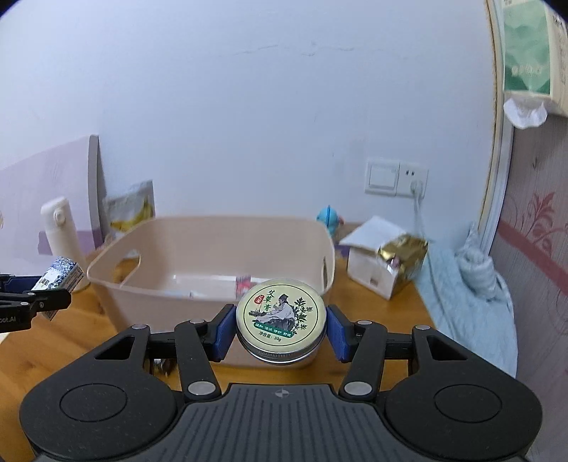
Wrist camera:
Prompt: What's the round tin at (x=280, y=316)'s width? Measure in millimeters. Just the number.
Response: 43

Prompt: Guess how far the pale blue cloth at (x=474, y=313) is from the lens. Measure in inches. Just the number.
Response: 16.2

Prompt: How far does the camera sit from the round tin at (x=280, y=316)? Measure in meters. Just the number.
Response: 0.127

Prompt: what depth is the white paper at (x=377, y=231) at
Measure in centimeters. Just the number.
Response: 47.7

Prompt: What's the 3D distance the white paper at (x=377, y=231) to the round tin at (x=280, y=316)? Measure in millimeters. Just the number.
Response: 400

